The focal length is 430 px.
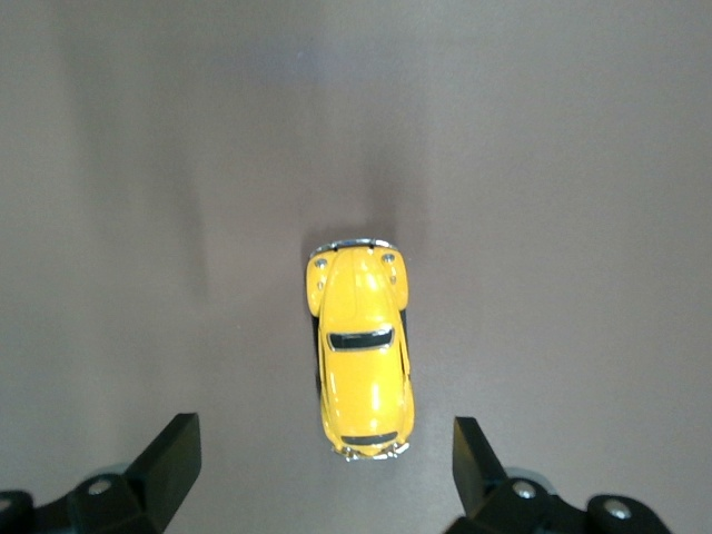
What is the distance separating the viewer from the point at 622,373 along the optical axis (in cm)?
23.1

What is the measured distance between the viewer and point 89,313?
0.719 feet

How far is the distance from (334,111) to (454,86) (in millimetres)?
58

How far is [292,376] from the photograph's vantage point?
22.8cm

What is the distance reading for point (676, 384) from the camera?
23.3cm

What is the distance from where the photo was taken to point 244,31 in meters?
0.195

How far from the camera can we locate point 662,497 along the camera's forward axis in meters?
0.246

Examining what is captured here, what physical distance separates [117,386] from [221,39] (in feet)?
0.600

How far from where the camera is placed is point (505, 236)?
0.215 m

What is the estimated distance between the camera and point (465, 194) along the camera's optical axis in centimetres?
21.1

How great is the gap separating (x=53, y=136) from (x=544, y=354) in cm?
26.8

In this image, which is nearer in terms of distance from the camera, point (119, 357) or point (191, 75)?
point (191, 75)

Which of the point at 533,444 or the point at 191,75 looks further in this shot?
the point at 533,444

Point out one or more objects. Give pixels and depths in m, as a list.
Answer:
- car (358, 350): 0.191 m

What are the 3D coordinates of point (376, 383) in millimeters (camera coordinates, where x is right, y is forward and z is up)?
(8, 193, -51)

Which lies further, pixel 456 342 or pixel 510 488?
pixel 456 342

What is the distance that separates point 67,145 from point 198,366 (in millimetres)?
125

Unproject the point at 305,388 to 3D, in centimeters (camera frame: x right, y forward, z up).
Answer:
(-2.9, 23.0, -6.4)
